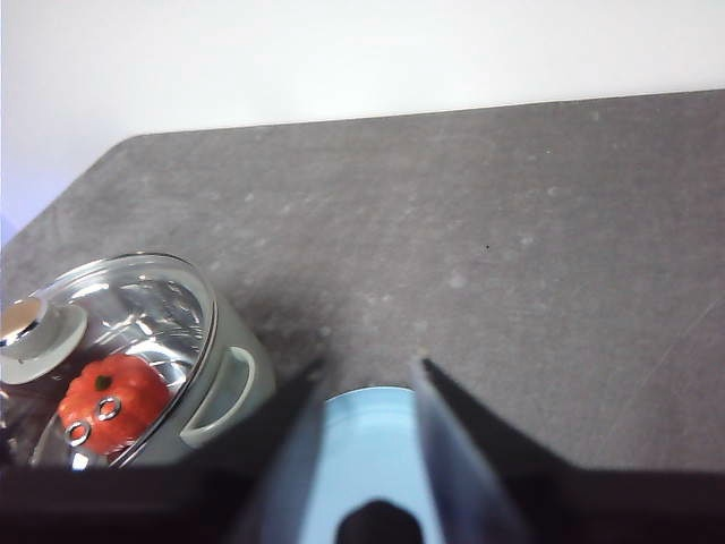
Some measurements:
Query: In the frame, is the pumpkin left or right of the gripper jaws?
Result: Left
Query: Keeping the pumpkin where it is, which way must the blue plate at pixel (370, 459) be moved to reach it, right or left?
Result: Left
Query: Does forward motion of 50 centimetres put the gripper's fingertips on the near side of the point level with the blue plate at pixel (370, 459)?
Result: No
